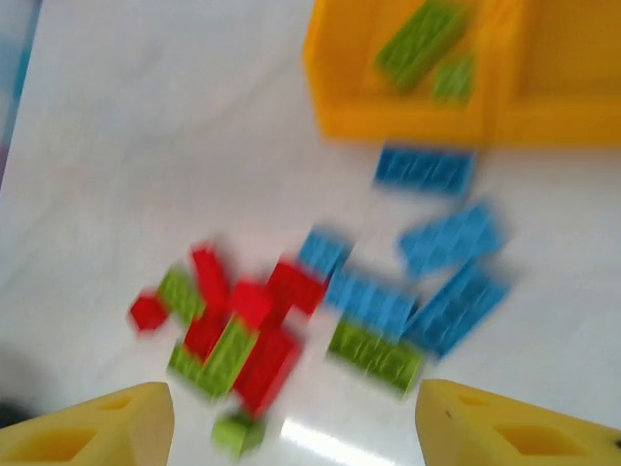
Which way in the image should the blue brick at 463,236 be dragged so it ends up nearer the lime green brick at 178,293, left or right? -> Left
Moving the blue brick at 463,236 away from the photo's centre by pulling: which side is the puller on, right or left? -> Right
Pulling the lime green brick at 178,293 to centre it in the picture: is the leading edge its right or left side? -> Right
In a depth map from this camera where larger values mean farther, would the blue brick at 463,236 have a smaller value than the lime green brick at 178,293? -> Yes
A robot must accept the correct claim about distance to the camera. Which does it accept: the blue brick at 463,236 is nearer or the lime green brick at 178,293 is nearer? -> The blue brick is nearer
